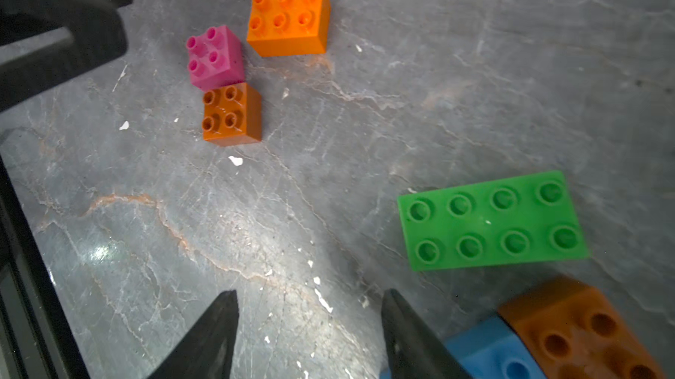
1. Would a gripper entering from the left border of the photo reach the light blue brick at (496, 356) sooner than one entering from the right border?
no
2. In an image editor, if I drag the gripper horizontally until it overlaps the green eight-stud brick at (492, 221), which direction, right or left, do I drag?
right
